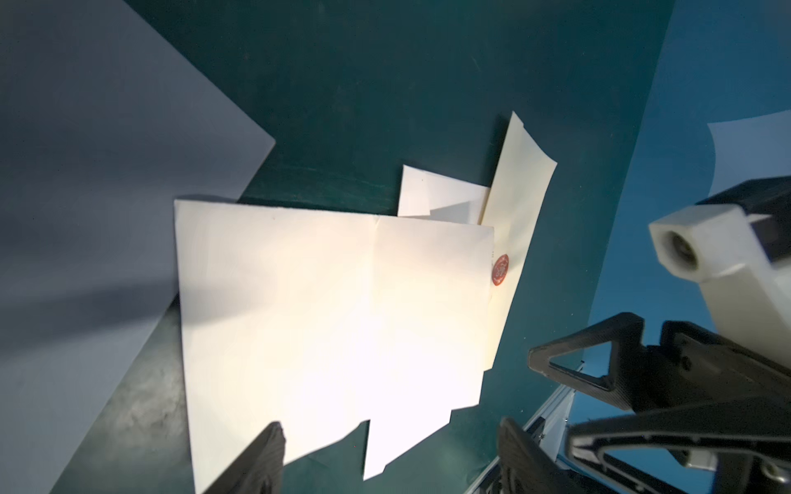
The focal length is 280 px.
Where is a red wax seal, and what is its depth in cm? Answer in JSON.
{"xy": [501, 266], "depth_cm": 27.3}
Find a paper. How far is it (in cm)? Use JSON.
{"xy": [333, 307], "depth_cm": 16.0}
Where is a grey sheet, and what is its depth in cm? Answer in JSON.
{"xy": [122, 132], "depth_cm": 9.0}
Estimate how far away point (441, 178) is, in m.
0.19
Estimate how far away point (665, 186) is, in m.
0.46
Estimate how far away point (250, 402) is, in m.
0.14
